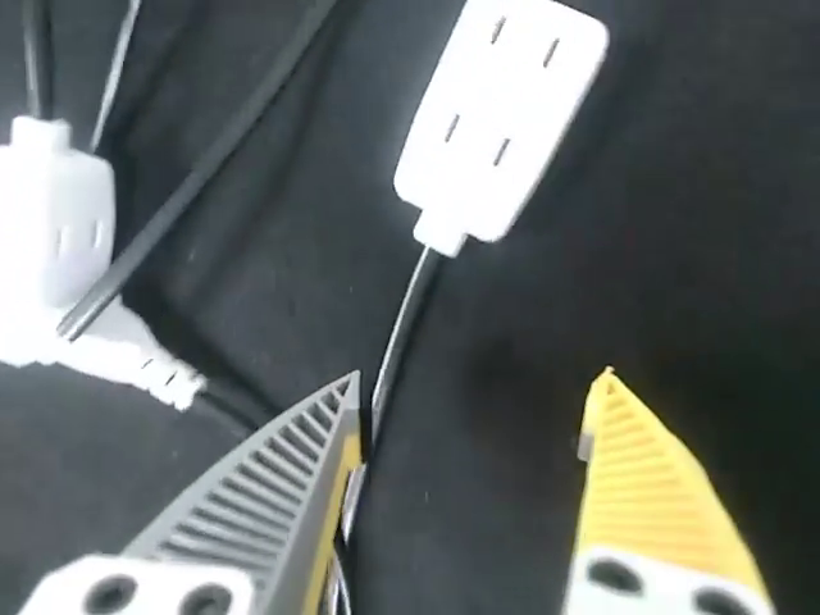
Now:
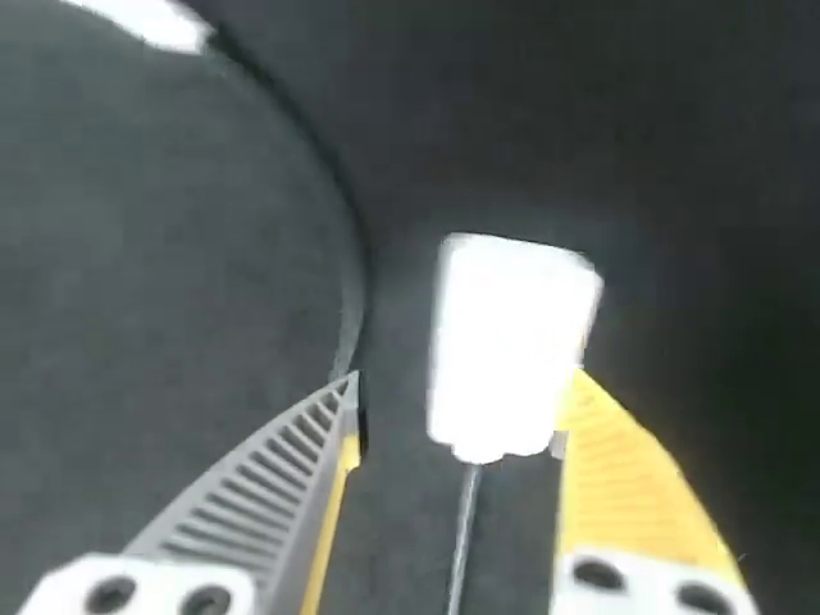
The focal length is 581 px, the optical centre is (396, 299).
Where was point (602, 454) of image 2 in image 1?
on the gripper
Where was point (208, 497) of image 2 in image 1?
on the gripper
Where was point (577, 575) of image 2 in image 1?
on the gripper
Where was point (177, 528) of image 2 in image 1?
on the gripper
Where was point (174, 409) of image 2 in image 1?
out of view
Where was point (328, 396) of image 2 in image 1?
on the gripper
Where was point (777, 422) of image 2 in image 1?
out of view
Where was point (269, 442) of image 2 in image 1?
on the gripper
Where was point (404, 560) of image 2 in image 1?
out of view
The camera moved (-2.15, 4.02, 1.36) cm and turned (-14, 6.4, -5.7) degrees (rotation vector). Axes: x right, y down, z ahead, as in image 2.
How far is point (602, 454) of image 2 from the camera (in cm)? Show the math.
Match in image 1: it moves with the camera, so can't triangulate
Depth by eye ≈ 9.9 cm
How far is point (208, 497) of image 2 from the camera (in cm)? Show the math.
Match in image 1: it moves with the camera, so can't triangulate
Depth by eye ≈ 9.0 cm
